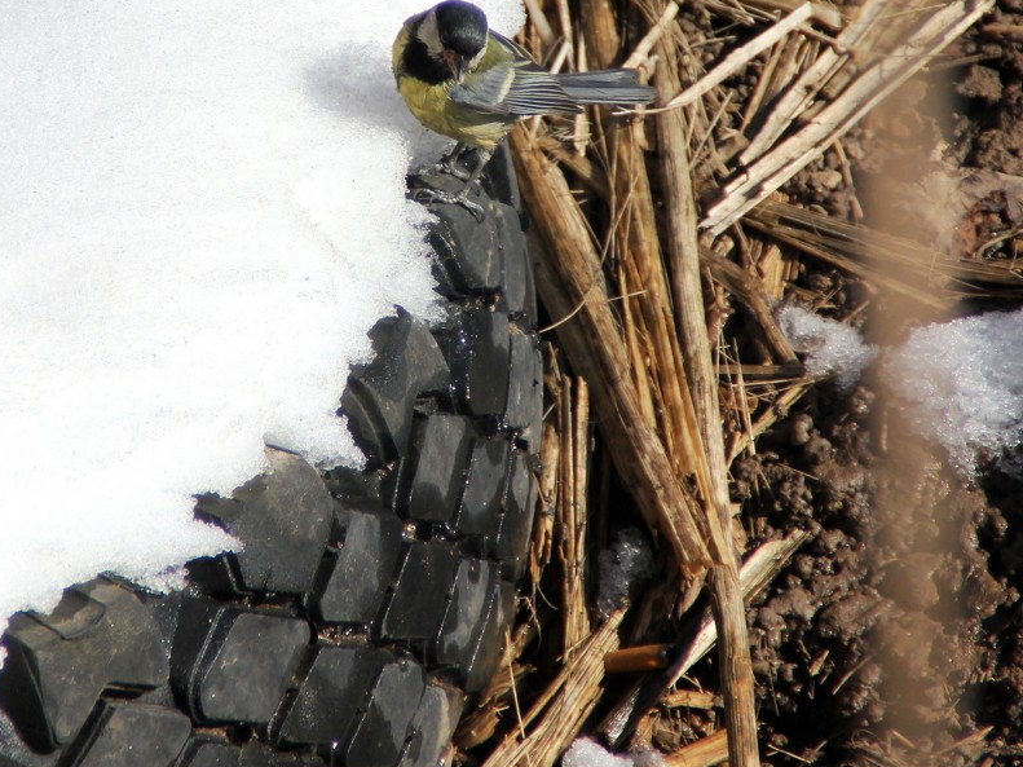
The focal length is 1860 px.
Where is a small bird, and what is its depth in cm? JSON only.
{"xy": [489, 79], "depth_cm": 89.2}
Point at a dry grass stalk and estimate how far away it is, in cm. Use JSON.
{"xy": [602, 353], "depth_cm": 93.2}
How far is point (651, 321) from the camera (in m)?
0.950
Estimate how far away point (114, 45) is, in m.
0.809
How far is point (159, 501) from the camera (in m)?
0.677
